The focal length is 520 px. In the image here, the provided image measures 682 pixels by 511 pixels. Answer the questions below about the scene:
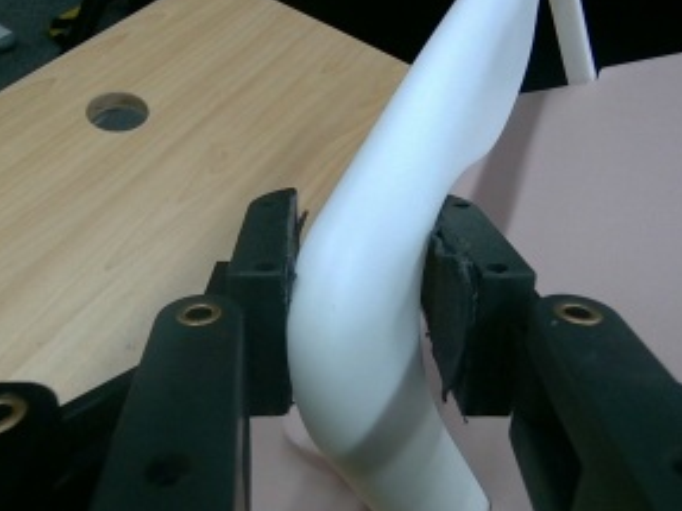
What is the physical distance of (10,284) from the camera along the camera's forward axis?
0.318 meters

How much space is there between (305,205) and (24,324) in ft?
0.694

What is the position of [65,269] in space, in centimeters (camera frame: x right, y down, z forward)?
(-18.2, 0.9, 33.2)

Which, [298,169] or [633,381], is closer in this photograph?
[633,381]

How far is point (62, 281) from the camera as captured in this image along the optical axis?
1.074 ft

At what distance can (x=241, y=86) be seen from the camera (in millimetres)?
473

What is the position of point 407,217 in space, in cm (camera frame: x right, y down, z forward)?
(1.2, -0.7, 9.7)

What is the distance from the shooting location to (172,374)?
65mm

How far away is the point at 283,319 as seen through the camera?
87mm

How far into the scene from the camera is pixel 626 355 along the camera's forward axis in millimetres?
70

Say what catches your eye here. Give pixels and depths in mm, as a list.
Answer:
- white handle [381,284]: 94 mm

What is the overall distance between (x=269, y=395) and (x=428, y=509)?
5.0cm

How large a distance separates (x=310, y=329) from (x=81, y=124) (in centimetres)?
39.6

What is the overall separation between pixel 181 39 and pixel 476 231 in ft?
1.587

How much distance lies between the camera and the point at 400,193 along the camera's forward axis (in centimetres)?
9.7

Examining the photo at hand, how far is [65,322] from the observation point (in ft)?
1.025

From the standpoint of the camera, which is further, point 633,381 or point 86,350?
point 86,350

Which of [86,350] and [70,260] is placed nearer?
[86,350]
